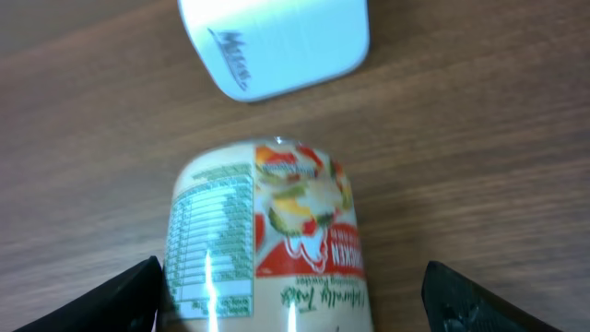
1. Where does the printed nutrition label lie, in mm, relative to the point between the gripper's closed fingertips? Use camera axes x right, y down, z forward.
[-20, -9, -21]
